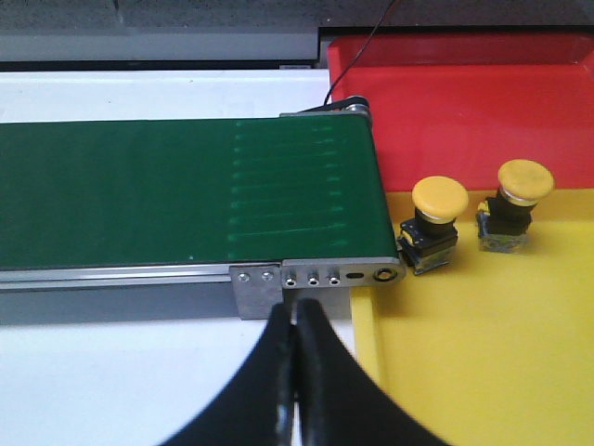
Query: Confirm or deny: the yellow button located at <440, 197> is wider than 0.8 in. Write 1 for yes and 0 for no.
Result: 1
